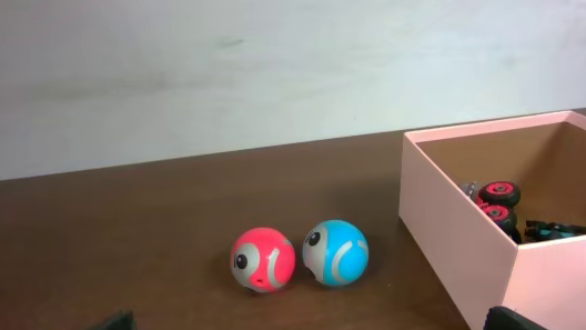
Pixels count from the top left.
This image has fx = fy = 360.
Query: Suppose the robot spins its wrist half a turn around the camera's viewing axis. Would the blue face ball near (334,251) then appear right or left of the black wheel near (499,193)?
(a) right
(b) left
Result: (a)
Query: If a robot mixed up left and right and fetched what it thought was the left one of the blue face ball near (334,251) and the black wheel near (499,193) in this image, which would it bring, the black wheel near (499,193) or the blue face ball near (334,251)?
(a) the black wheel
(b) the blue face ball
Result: (a)
